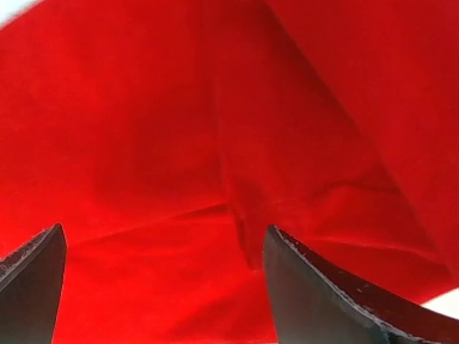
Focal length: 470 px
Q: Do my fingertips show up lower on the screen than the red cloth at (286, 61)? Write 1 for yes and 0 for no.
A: 1.
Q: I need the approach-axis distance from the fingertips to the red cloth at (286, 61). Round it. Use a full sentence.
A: Looking down the gripper's axis, the fingertips are behind the red cloth at (286, 61) by 5 centimetres.
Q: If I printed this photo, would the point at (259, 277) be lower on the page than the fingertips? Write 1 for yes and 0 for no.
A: 1.
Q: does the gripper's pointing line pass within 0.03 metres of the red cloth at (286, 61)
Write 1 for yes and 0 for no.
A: 0
